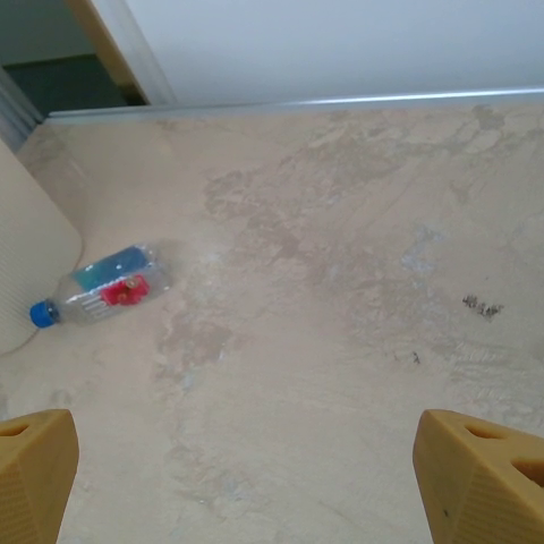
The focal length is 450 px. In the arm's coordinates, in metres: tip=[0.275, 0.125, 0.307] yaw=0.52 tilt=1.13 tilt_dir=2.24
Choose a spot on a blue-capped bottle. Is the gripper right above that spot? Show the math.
Blue-capped bottle: at (99, 291)
Where the gripper would land: below the picture
Gap right in the picture ≈ -0.253 m
Gap up in the picture ≈ 0.245 m
Picture right, in the arm's axes = (cos(yaw), sin(yaw)) = (cos(0.52), sin(0.52)) = (0.868, 0.497)
Picture up, in the arm's axes = (-sin(yaw), cos(yaw)) = (-0.497, 0.868)
Move = gap right · picture right + gap up · picture up = -0.253 · (0.868, 0.497) + 0.245 · (-0.497, 0.868) = (-0.341, 0.087) m
Target = tip + move = (0.275, 0.125) + (-0.341, 0.087) = (-0.066, 0.212) m
Length of the move = √((-0.341)² + 0.087²) = 0.352 m
Lined up (within 0.02 m)? 0.352 ≥ 0.02, so no
